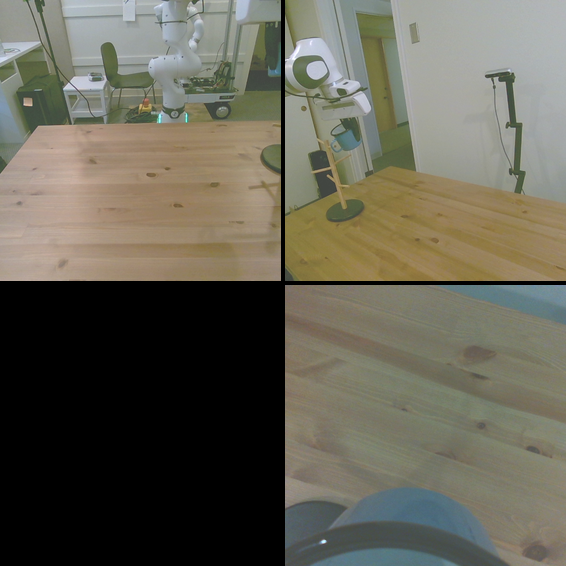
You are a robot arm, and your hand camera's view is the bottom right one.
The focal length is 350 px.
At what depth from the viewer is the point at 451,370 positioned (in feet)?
1.77

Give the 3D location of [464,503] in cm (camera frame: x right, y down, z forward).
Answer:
(5.2, 10.5, 47.2)

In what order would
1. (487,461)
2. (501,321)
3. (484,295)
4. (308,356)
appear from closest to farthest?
(487,461) < (308,356) < (501,321) < (484,295)

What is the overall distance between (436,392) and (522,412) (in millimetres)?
130

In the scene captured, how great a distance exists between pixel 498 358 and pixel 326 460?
0.30m

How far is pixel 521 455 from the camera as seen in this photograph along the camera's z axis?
0.50 m

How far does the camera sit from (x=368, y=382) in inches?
20.64

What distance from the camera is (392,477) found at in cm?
47.8

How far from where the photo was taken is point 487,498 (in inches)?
18.68

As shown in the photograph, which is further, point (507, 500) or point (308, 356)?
point (308, 356)

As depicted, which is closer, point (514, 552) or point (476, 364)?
point (514, 552)

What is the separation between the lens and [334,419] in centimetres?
50.2

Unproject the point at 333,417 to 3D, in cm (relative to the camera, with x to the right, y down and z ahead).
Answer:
(-13.0, -1.2, 50.3)

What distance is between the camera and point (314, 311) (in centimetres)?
56.2

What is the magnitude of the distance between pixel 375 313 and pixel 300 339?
0.12m

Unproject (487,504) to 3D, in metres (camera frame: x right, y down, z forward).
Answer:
(0.083, 0.106, 0.472)

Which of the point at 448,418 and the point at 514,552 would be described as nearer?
the point at 514,552

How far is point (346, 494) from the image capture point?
467 mm

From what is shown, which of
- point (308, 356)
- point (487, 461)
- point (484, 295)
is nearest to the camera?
point (487, 461)

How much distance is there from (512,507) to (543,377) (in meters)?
0.21

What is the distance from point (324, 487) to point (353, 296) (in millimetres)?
308

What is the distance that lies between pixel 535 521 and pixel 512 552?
5.2 cm

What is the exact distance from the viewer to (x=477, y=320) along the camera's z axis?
1.875 ft
